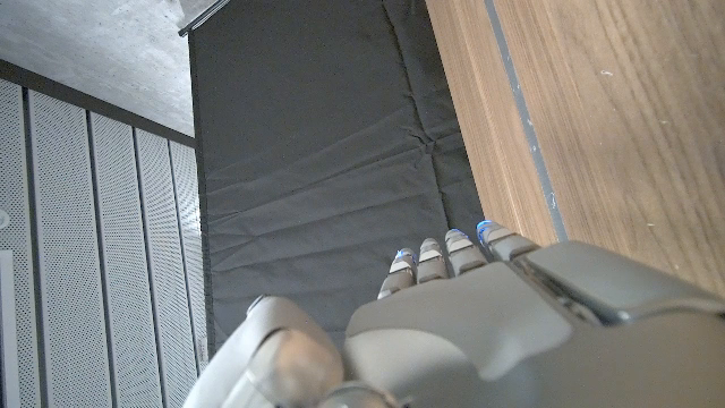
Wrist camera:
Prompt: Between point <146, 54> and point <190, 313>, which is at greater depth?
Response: point <190, 313>

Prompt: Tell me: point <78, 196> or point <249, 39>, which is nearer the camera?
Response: point <249, 39>

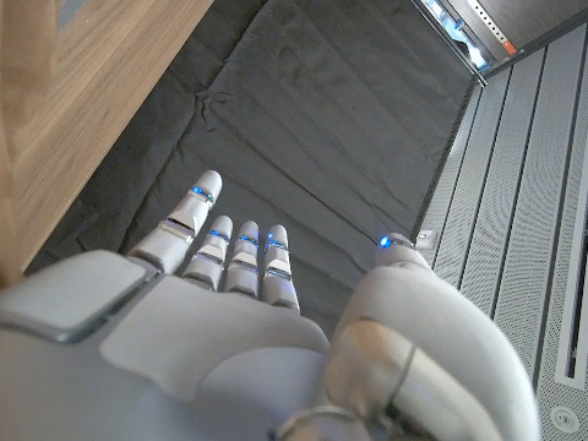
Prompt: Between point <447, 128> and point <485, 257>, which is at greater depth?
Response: point <485, 257>

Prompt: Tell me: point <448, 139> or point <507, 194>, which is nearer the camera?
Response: point <448, 139>

